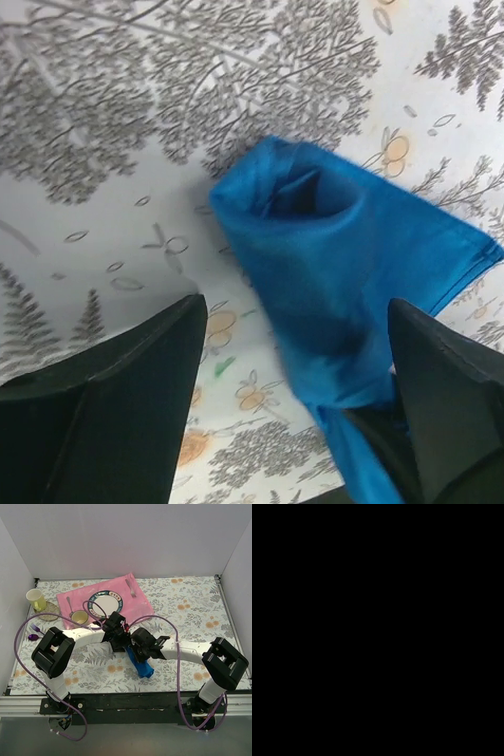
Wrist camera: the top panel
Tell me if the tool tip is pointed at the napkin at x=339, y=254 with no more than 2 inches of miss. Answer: Yes.
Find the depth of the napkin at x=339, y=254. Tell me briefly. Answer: Its depth is about 5.1 inches.
